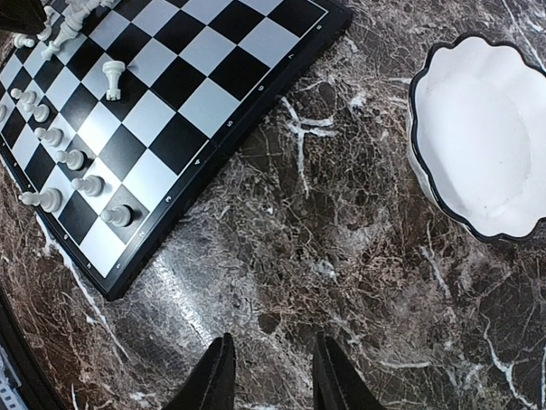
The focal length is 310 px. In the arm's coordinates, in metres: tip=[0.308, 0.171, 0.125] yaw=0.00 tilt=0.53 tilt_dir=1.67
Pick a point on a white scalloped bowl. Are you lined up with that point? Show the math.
White scalloped bowl: pixel (484, 129)
Spot straight below the gripper: (284, 282)
Offset right in the picture ≈ 0.153 m
Offset up in the picture ≈ 0.106 m
Picture right, in the arm's axes = (cos(yaw), sin(yaw)) = (cos(0.00), sin(0.00)) = (1.000, 0.000)
Picture up, in the arm's axes = (-sin(yaw), cos(yaw)) = (0.000, 1.000)
Move = offset right × picture right + offset up × picture up = 0.153 × (1.000, 0.000) + 0.106 × (0.000, 1.000) = (0.153, 0.106) m
Goal = tip + move = (0.308, 0.171) + (0.153, 0.106) = (0.461, 0.277) m
Length of the move = √(0.153² + 0.106²) = 0.186 m
Lined up (within 0.02 m)? 0.186 ≥ 0.02, so no
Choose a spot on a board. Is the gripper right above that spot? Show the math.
Board: pixel (219, 57)
Spot straight below the gripper: (284, 282)
Offset right in the picture ≈ -0.044 m
Offset up in the picture ≈ 0.156 m
Picture right, in the arm's axes = (cos(yaw), sin(yaw)) = (cos(0.00), sin(0.00)) = (1.000, 0.000)
Picture up, in the arm's axes = (-sin(yaw), cos(yaw)) = (0.000, 1.000)
Move = offset right × picture right + offset up × picture up = -0.044 × (1.000, 0.000) + 0.156 × (0.000, 1.000) = (-0.044, 0.156) m
Goal = tip + move = (0.308, 0.171) + (-0.044, 0.156) = (0.264, 0.327) m
Length of the move = √((-0.044)² + 0.156²) = 0.162 m
Lined up (within 0.02 m)? 0.162 ≥ 0.02, so no
